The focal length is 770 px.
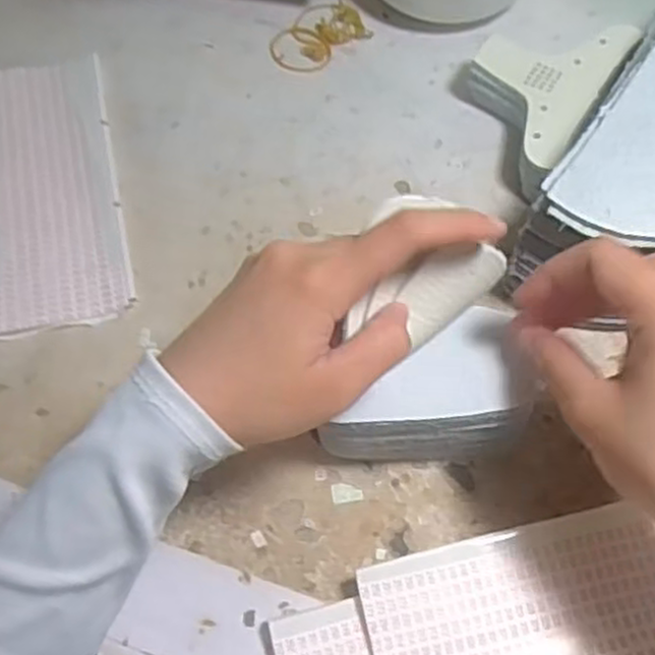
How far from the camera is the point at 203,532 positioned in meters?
0.36

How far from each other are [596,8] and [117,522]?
1.542ft

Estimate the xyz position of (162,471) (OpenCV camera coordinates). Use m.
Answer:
(-0.061, 0.053, 0.283)

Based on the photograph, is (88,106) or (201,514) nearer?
(201,514)

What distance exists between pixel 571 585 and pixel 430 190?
239 millimetres

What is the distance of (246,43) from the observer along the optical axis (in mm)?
526

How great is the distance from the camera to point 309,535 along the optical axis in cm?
35.7

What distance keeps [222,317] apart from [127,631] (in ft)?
0.50

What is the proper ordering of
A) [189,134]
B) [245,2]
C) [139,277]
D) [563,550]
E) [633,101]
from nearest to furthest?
[563,550] < [633,101] < [139,277] < [189,134] < [245,2]

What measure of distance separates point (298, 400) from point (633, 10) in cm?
41.2

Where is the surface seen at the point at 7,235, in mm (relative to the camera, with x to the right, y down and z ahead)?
(-183, -53, 448)

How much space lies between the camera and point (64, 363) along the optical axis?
1.334ft

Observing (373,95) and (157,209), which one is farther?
(373,95)

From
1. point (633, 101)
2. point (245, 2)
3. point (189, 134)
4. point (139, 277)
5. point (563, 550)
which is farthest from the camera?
point (245, 2)

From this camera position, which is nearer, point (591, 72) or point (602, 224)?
point (602, 224)

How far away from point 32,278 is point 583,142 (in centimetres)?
29.9

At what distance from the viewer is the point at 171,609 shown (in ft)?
1.12

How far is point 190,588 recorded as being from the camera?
0.35 m

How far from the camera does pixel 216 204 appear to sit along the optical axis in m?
0.46

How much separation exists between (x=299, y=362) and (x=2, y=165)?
0.29 m

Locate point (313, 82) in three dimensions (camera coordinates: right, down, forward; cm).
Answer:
(-0.9, -15.9, 50.8)

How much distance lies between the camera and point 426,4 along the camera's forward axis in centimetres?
51.0

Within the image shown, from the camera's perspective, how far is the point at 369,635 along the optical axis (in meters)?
0.32
